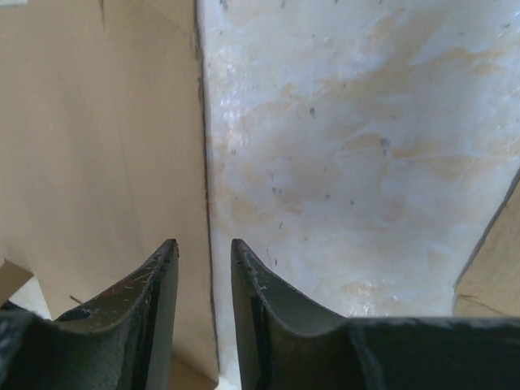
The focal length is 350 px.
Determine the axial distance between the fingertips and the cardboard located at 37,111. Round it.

12 cm

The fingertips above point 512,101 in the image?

no

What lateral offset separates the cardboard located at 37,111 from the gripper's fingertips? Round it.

12 cm to the left

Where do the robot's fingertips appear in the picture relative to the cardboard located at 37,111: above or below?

below

